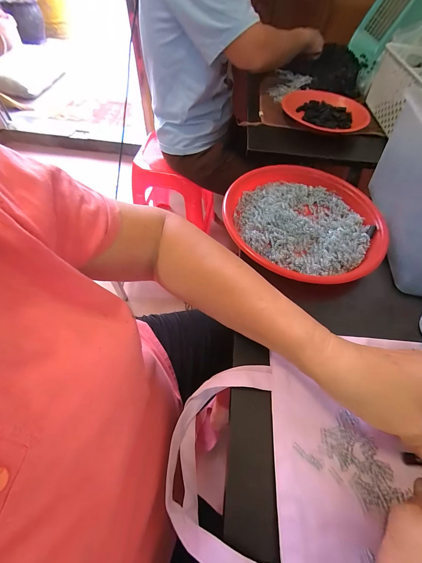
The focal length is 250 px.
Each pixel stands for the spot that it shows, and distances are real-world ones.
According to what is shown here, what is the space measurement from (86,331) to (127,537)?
0.513ft

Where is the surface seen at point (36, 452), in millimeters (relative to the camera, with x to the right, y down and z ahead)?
(-103, 101, 146)

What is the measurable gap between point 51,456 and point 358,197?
0.492 m

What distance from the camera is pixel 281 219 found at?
1.247 feet

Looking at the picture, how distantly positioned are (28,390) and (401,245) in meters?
0.446

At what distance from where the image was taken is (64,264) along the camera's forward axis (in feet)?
0.580

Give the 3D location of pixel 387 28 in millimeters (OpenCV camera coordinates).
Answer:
(624, -895, 879)

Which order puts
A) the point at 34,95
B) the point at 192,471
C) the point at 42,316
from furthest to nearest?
the point at 34,95 > the point at 192,471 > the point at 42,316

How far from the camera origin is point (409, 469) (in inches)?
8.93

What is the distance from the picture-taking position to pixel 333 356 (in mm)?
198

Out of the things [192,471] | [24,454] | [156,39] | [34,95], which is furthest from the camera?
[34,95]

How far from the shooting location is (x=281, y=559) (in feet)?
0.622

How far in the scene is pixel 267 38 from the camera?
62.9cm

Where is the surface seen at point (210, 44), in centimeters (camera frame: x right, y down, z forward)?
(0.0, -56.4, 59.1)

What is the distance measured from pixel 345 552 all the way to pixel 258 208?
389 millimetres

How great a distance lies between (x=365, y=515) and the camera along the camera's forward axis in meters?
0.208

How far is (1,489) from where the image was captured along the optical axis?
131 millimetres

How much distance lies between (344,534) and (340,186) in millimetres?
446

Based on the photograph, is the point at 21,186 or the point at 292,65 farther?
the point at 292,65

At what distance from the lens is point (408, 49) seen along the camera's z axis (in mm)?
605

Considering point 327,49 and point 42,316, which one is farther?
point 327,49

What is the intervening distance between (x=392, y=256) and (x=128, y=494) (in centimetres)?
42.4

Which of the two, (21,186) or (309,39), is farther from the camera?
(309,39)
